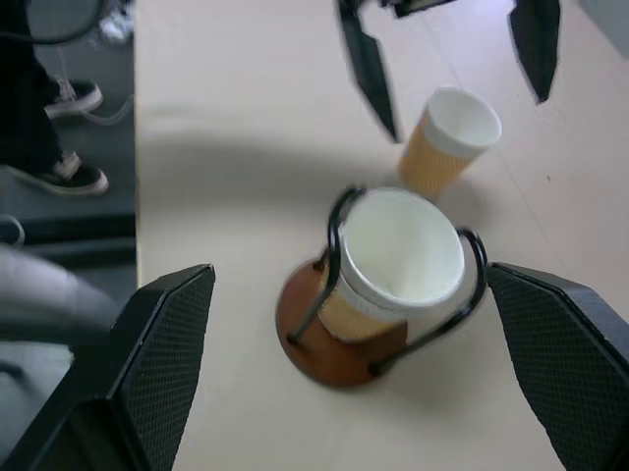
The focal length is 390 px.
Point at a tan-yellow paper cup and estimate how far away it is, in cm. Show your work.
Position in the image: (459, 127)
Opposite edges: (402, 180), (482, 100)
Span in pixels = sqrt((482 - 402)^2 + (180 - 100)^2) = 113 px
Physical span ≈ 10.3 cm
Depth = focal length * physical span / span in pixels = 390 * 10.3 / 113 = 35.5 cm
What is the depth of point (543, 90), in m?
0.200
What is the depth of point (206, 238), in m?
0.316
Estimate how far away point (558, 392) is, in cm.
7.3
